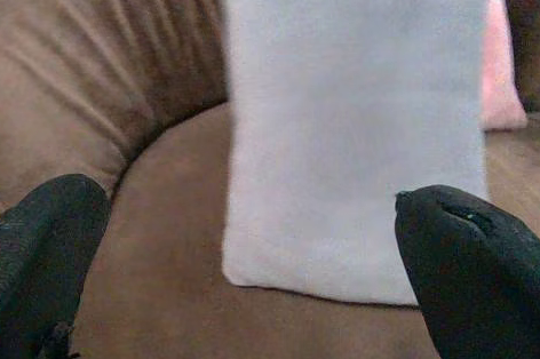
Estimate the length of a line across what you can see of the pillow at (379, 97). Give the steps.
Real size ≈ 22.5 cm
Edges: (231, 97), (479, 97)
Size in pixels = 479 - 231 = 248 px
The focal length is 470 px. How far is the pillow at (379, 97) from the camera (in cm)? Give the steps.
Distance from the camera = focal length · real size / size in pixels = 470 · 22.5 / 248 = 42.6 cm
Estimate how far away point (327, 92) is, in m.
0.423
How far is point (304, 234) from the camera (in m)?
0.463
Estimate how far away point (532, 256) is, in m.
0.068
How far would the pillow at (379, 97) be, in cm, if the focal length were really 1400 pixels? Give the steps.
Distance from the camera = focal length · real size / size in pixels = 1400 · 22.5 / 248 = 127.0 cm
